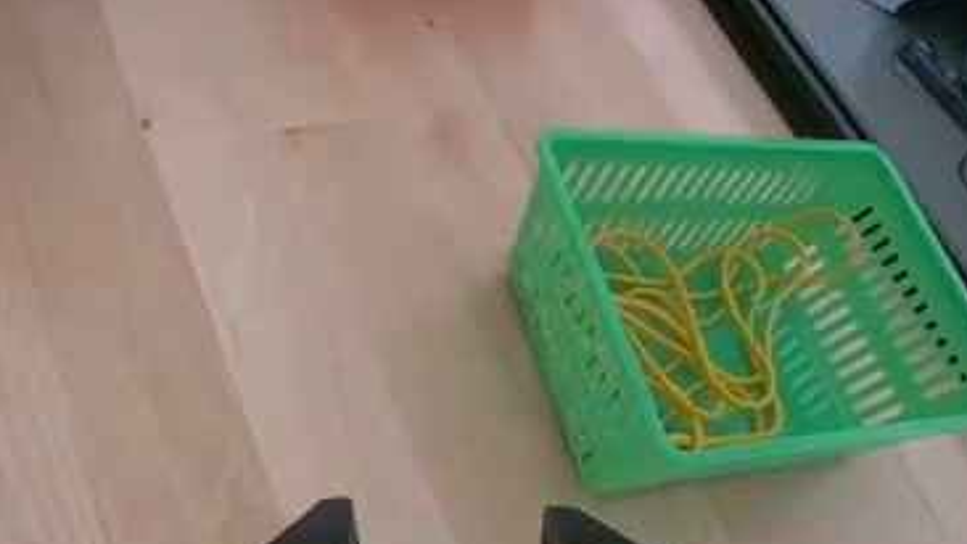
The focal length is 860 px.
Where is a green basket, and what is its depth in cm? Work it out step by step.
Position in the image: (894, 371)
Endpoints: (526, 321), (940, 253)
Span in pixels = √((940 - 526)² + (321 - 253)²) = 420 px
Physical span ≈ 15.0 cm
Depth = focal length · physical span / span in pixels = 860 · 15.0 / 420 = 30.7 cm
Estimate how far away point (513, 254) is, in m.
0.297
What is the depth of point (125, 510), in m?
0.227
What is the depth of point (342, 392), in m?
0.264
